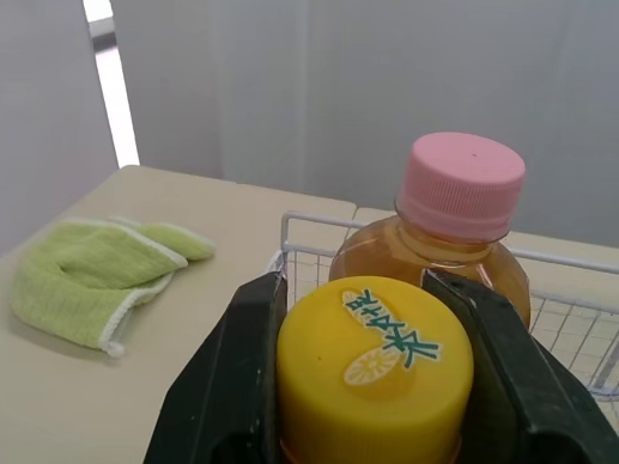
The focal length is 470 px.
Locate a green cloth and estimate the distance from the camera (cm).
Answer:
[92,275], 47.0 cm

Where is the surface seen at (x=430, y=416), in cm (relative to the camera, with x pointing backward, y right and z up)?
(-6.1, 1.6, -2.5)

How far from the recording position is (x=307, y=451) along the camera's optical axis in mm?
67

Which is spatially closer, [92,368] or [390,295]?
[390,295]

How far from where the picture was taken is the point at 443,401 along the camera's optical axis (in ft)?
0.206

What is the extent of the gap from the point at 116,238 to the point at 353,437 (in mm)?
478

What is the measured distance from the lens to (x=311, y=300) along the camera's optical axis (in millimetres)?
78

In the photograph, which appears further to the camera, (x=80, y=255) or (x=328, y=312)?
(x=80, y=255)

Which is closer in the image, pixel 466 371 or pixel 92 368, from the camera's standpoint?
pixel 466 371

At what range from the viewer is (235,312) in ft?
0.244

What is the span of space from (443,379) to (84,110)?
891 mm

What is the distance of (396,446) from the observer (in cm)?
6.1

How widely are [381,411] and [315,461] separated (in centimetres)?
1.3

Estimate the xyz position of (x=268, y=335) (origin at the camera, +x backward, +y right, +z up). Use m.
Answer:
(-0.069, -0.006, -0.015)

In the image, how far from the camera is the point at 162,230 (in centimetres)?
52.4

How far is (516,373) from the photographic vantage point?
61 mm

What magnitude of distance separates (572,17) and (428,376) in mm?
894

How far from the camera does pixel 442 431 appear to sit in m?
0.063
